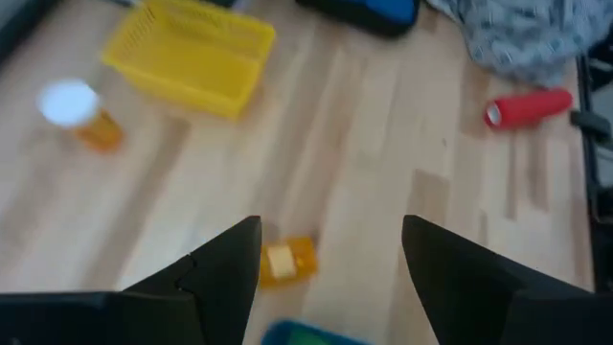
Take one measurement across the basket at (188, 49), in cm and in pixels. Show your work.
True size: about 15.9 cm
Edges: (119, 28), (260, 75)
Size in pixels = sqrt((260 - 119)^2 + (75 - 28)^2) = 149 px
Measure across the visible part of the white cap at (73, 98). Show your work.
True size: about 4.6 cm
Edges: (50, 122), (86, 85)
Size in pixels = sqrt((86 - 50)^2 + (122 - 85)^2) = 52 px
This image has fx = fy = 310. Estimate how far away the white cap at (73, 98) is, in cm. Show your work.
Distance = focal length * true size / size in pixels = 310 * 4.6 / 52 = 27.4 cm
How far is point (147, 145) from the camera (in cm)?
35.1
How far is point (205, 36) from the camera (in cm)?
39.3
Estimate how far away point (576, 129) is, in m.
0.444
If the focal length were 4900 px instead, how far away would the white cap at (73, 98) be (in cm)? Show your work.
Distance = focal length * true size / size in pixels = 4900 * 4.6 / 52 = 433.5 cm
